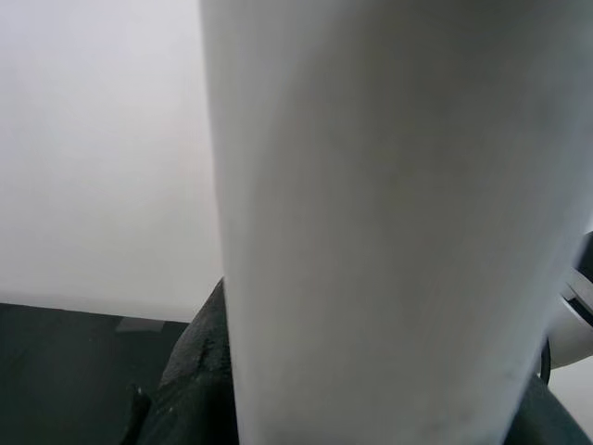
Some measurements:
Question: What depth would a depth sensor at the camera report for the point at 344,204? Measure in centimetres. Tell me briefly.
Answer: The estimated depth of the point at 344,204 from the camera is 5 cm.

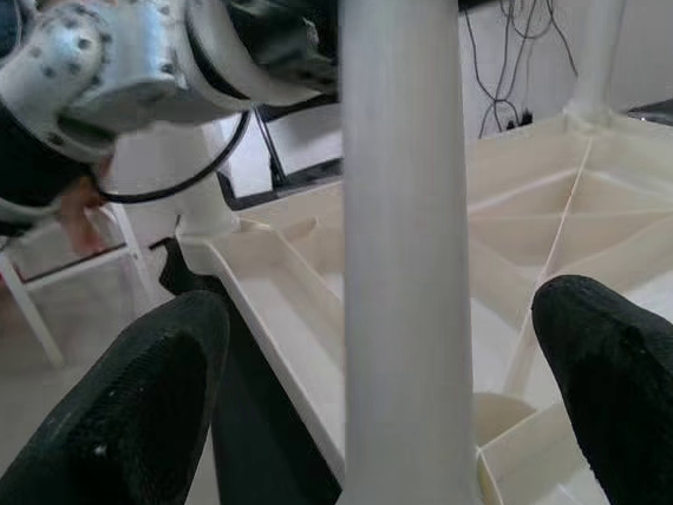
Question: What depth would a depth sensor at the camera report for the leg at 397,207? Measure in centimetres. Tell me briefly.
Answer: The estimated depth of the leg at 397,207 from the camera is 13 cm.

